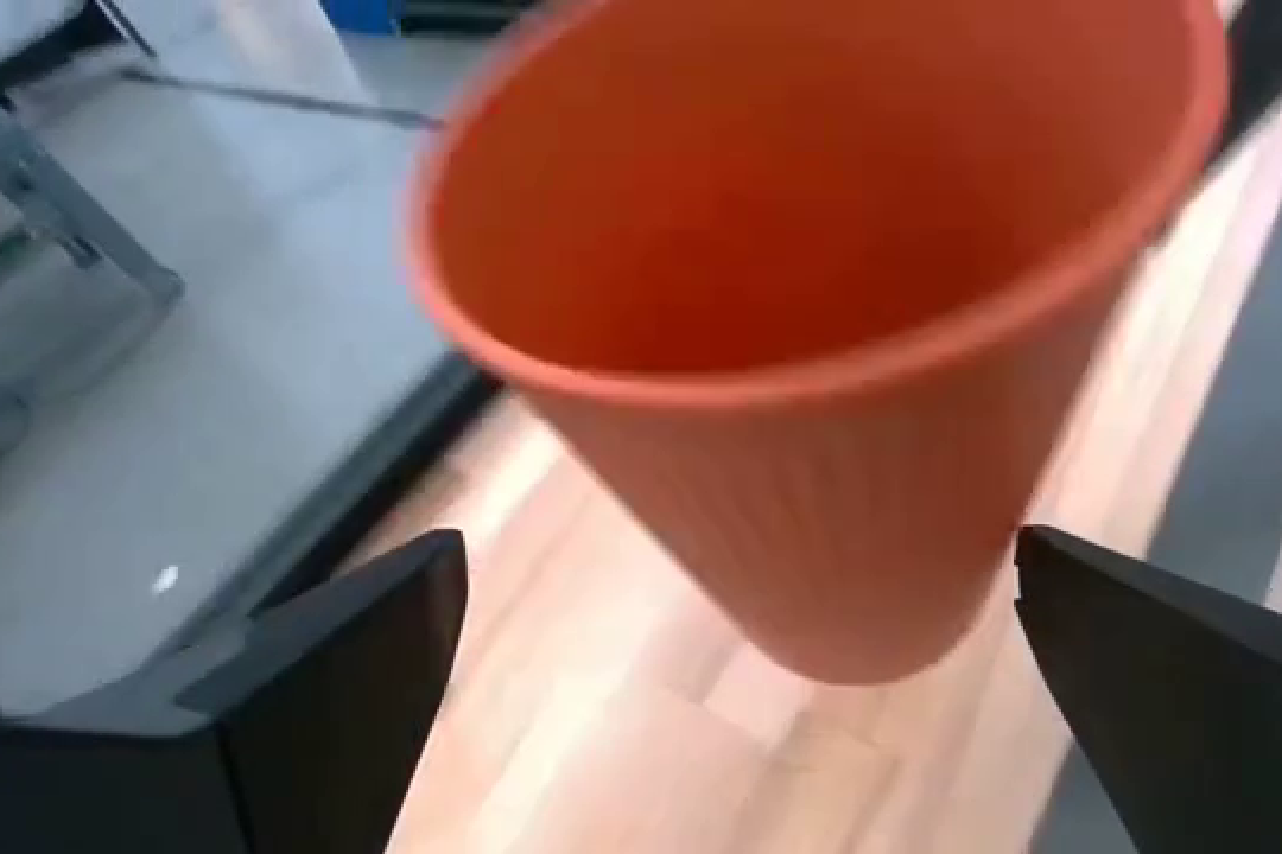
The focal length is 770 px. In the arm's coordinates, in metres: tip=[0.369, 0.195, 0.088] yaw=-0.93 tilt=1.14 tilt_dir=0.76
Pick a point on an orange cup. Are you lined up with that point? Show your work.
Orange cup: at (791, 212)
Where the gripper would land, going straight down: (828, 798)
Error right in the picture ≈ 0.015 m, after correcting for the viewing angle (in raw pixels, the point is left of the landing spot)
Error up in the picture ≈ 0.055 m
Picture right, in the arm's axes = (cos(yaw), sin(yaw)) = (cos(-0.93), sin(-0.93)) = (0.598, -0.802)
Picture up, in the arm's axes = (-sin(yaw), cos(yaw)) = (0.802, 0.598)
Move = error right · picture right + error up · picture up = 0.015 · (0.598, -0.802) + 0.055 · (0.802, 0.598) = (0.053, 0.021) m
New position = tip + move = (0.369, 0.195) + (0.053, 0.021) = (0.422, 0.216) m
Distance to move = √(0.053² + 0.021²) = 0.057 m
Lined up (within 0.02 m)? 0.057 ≥ 0.02, so no
